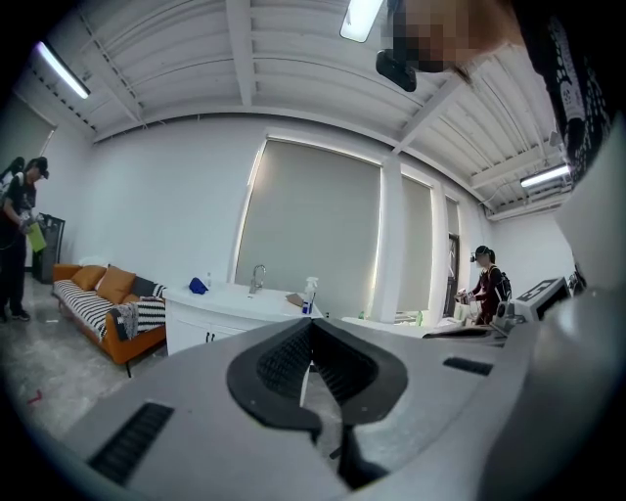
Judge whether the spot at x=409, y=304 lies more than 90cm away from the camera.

yep

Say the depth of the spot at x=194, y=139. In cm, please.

Looks like 126.1cm.

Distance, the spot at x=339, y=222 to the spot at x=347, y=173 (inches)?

~26.5in

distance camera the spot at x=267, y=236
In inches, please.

Estimated at 58.6in.

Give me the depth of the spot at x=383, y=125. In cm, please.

The depth is 146.9cm.

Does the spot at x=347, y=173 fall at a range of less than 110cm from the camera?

nope

